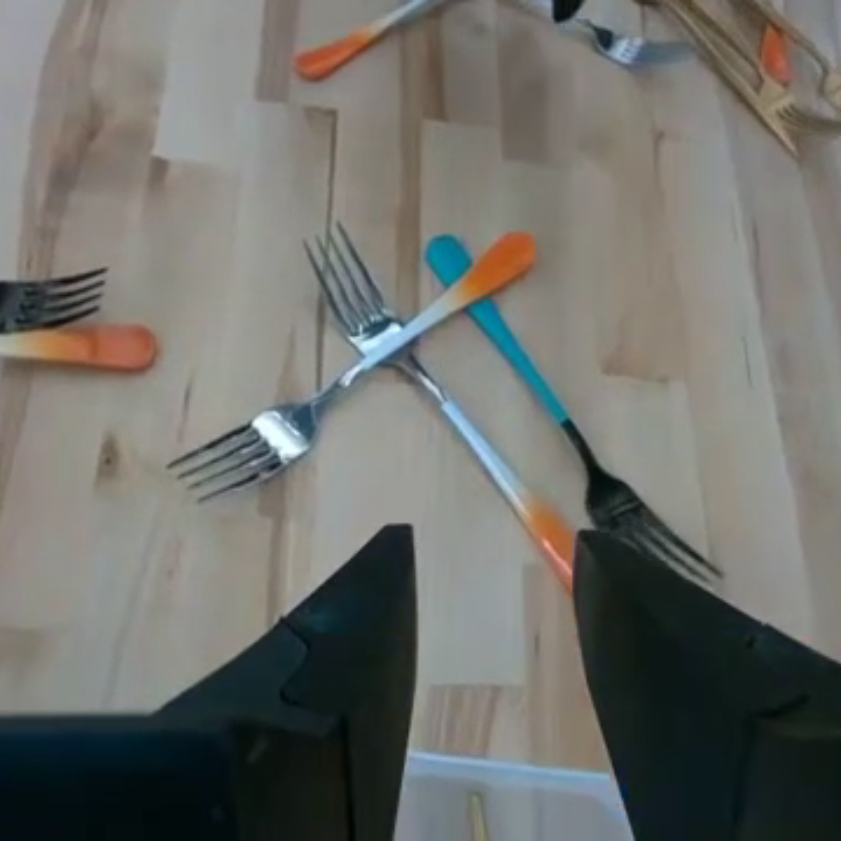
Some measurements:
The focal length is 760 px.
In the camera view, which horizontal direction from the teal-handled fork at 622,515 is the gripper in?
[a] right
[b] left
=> b
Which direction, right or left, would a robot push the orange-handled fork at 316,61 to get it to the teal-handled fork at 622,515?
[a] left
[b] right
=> b
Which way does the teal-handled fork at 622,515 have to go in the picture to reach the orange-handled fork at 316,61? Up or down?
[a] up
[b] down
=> a
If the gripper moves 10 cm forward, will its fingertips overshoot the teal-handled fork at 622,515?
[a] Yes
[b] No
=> b
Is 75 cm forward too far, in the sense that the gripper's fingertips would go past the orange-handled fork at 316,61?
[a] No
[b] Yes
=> b
